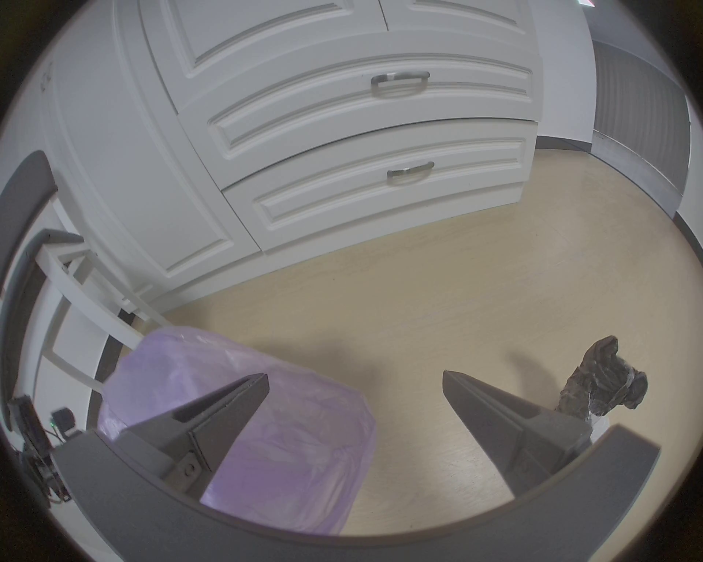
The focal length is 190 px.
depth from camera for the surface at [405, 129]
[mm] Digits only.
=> 302
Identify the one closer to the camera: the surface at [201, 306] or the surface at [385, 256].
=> surface at [385, 256]
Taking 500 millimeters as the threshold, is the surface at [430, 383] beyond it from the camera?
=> Nope
